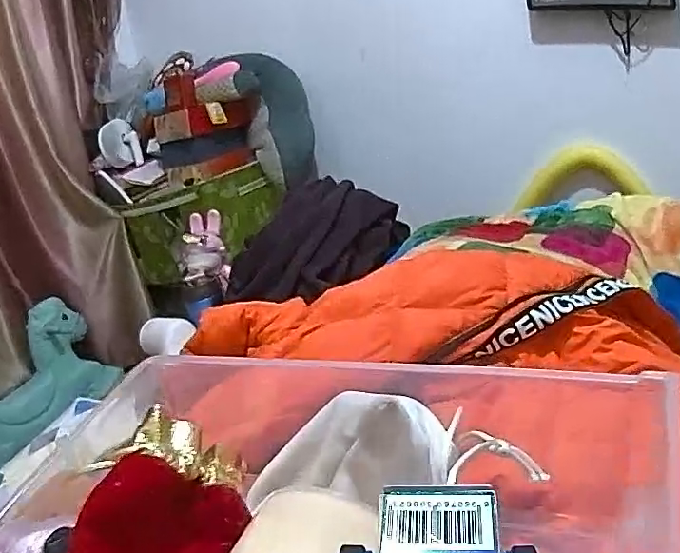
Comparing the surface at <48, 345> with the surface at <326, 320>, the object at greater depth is the surface at <48, 345>.
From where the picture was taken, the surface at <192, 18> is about two hundred three centimetres away.
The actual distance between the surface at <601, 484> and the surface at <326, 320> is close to twenty-two centimetres.
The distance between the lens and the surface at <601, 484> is twenty-two centimetres.
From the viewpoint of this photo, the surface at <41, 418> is one hundred sixty-six centimetres away.
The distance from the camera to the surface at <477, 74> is one hundred sixty-six centimetres.
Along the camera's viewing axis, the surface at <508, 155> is one hundred seventy-one centimetres out.
